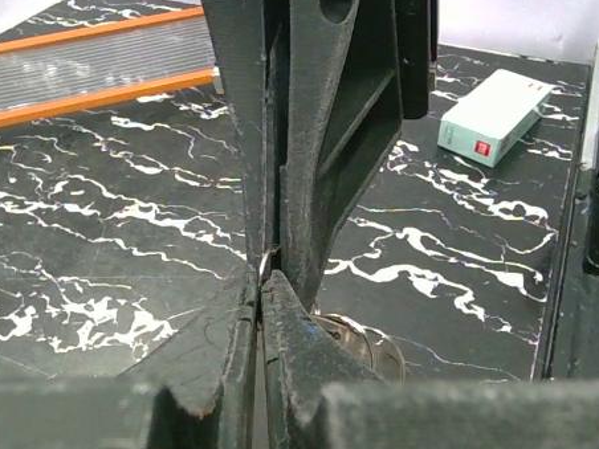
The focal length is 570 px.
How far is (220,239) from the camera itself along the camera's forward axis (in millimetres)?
443

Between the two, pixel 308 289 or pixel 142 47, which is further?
pixel 142 47

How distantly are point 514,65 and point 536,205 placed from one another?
0.823 ft

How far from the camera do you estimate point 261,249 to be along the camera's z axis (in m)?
0.149

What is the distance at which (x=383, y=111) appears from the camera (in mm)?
185

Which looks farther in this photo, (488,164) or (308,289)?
(488,164)

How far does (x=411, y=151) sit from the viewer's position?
0.527 m

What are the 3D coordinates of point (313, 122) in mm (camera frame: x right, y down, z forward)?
(3, -25, 143)

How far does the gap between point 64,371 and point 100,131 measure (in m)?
0.277

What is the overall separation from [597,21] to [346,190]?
0.632 m

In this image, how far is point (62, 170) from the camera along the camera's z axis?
20.01 inches

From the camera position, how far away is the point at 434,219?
1.513ft

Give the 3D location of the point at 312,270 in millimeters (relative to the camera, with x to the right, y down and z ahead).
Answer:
(3, 12, 153)

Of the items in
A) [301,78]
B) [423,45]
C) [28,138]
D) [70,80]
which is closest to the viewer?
[301,78]

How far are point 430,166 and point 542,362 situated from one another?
0.204 meters

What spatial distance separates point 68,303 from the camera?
0.394m

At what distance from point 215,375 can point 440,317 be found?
1.087ft

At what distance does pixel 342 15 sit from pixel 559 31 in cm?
65.0

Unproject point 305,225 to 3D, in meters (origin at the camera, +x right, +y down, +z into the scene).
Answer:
(0.001, 0.000, 0.147)

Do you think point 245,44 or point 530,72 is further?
point 530,72

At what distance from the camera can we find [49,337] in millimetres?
373

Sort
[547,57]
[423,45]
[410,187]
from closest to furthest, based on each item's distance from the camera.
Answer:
[423,45] → [410,187] → [547,57]

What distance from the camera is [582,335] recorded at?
38.1 cm
